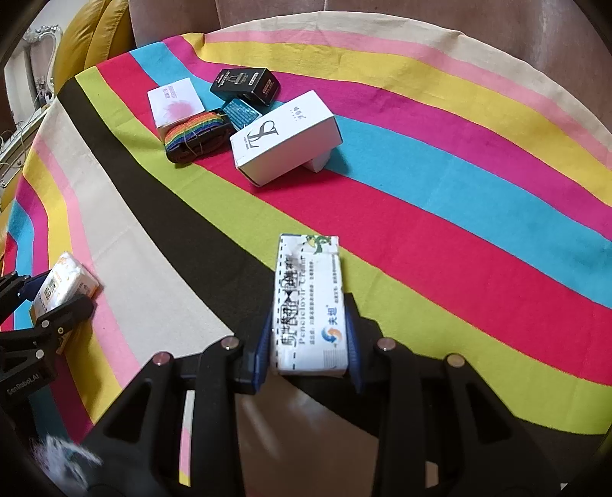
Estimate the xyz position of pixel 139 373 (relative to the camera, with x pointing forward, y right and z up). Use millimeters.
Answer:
(54, -58, -45)

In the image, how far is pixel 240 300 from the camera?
0.419 ft

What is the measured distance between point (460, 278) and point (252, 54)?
1.276 feet

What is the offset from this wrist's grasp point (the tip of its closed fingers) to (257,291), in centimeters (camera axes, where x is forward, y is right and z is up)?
(0.3, -3.2, 0.7)

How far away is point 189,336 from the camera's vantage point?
0.11 metres

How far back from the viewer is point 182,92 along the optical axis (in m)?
0.23

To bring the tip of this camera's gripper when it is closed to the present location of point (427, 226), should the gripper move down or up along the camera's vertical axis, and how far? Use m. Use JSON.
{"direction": "up", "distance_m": 0.047}

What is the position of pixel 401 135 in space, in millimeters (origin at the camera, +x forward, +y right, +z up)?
(199, 87, 102)

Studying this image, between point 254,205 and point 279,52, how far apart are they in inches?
9.74

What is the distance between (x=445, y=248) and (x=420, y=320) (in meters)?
0.06

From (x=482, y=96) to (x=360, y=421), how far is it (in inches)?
11.23

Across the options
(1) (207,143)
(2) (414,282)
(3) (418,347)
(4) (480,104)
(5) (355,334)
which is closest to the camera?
(5) (355,334)

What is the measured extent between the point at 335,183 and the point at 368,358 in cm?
14.9

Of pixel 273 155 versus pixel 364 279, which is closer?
pixel 364 279

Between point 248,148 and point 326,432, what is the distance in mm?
193

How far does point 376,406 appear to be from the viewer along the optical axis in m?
0.09

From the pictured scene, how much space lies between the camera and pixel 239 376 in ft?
0.21

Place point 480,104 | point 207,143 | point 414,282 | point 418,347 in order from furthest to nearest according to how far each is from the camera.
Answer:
point 207,143, point 480,104, point 414,282, point 418,347

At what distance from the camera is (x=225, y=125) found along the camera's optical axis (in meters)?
0.22

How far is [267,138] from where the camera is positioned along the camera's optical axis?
0.17m

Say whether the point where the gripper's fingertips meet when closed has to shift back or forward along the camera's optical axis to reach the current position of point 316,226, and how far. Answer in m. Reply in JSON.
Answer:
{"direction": "forward", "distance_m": 0.034}

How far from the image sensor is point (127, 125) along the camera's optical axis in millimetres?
225

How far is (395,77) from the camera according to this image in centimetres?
19.7

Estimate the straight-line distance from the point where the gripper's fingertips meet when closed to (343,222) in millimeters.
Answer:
65

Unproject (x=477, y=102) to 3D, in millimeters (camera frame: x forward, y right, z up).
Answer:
(161, 167, 138)

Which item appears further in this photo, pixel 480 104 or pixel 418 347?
pixel 480 104
